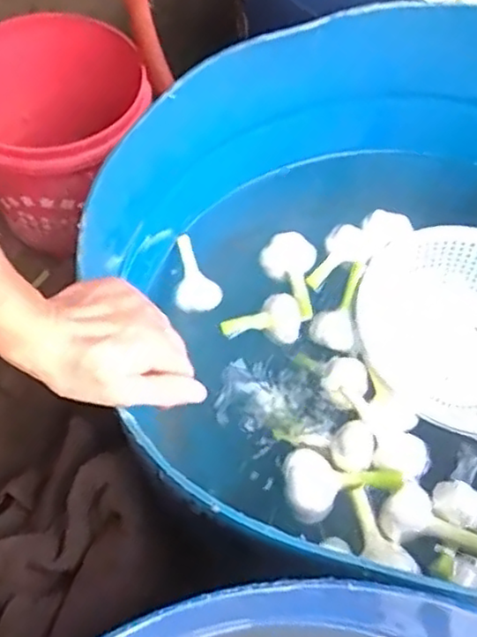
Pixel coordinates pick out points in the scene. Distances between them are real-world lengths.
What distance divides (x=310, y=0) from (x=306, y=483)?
526 millimetres

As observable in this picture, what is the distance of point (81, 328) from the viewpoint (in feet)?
1.445

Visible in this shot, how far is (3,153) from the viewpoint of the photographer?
785mm

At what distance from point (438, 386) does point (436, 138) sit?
0.989 ft

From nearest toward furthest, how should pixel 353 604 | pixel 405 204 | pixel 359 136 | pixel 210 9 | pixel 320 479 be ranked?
pixel 353 604 < pixel 320 479 < pixel 359 136 < pixel 405 204 < pixel 210 9

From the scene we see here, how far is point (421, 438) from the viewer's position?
27.13 inches

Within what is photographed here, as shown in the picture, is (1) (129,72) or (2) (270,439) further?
(1) (129,72)

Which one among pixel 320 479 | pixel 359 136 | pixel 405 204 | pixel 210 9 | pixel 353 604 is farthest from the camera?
pixel 210 9

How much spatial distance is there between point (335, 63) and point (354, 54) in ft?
0.071

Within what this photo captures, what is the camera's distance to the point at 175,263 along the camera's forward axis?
77.1 centimetres

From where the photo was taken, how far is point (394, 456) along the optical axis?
2.209 feet

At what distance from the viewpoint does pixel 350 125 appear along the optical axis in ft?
2.599

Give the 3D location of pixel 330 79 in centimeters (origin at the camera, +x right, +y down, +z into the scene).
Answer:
(9.9, -25.7, 71.7)

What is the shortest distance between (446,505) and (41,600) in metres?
0.373

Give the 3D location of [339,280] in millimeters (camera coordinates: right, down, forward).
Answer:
(115, -44, 766)

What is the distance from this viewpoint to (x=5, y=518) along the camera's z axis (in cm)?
73.7

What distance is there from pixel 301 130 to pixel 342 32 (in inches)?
5.89

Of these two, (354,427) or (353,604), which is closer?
(353,604)

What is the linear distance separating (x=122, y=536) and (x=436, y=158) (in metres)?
0.574

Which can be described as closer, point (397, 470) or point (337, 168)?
point (397, 470)

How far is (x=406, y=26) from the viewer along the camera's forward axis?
654 millimetres

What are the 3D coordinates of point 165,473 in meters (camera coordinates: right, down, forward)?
(-0.046, 0.097, 0.440)

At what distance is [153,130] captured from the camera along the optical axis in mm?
602
